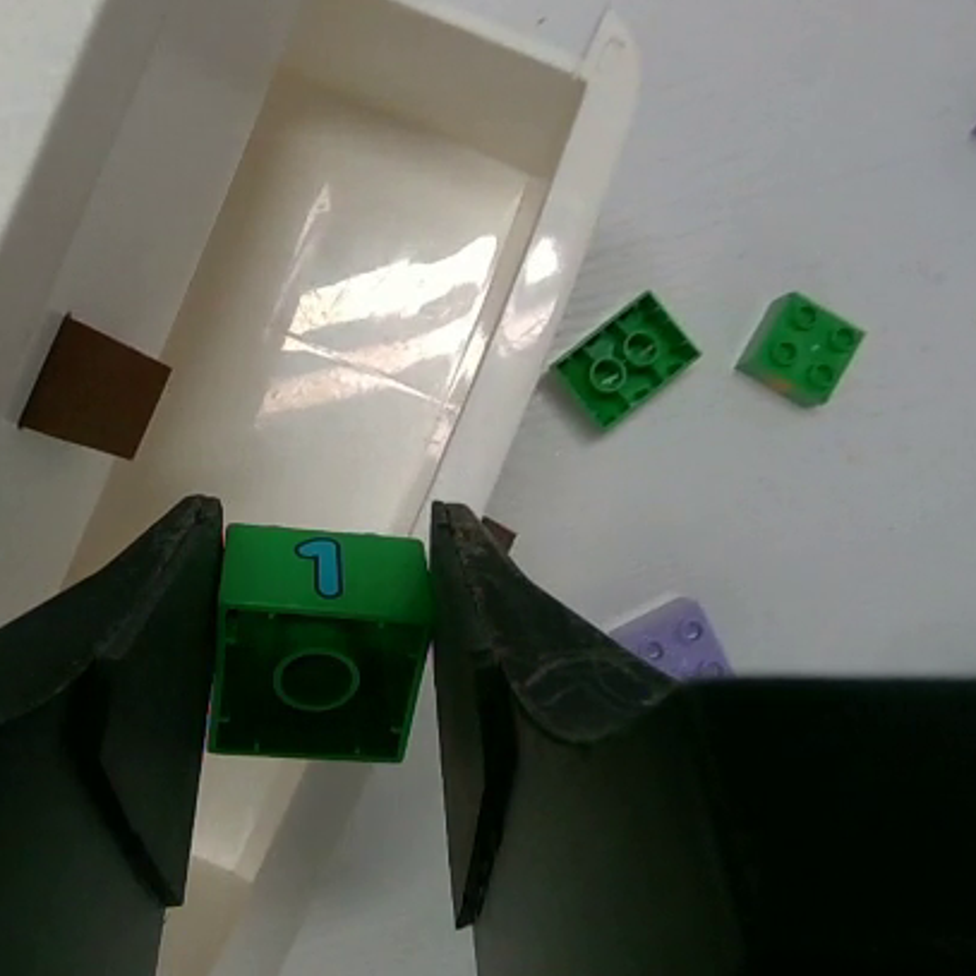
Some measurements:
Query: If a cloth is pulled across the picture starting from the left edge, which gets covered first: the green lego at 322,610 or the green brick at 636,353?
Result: the green lego
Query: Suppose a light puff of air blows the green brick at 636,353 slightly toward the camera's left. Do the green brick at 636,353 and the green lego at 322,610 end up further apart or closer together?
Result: closer together
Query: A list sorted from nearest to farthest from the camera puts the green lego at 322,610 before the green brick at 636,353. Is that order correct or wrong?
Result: correct
